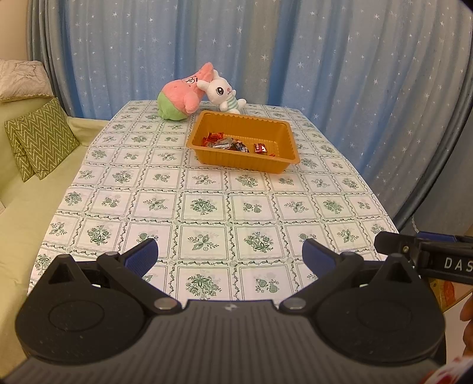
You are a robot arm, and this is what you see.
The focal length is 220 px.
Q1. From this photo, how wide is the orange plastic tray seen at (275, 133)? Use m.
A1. Approximately 0.269 m.

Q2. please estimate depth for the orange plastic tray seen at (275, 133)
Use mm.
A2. That's 658 mm.

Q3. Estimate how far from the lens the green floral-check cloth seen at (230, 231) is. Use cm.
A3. Estimated at 40.6 cm.

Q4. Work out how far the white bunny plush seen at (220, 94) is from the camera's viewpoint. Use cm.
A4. Its depth is about 70.8 cm.

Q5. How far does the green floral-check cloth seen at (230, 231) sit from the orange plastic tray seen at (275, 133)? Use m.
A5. It comes to 0.378 m.

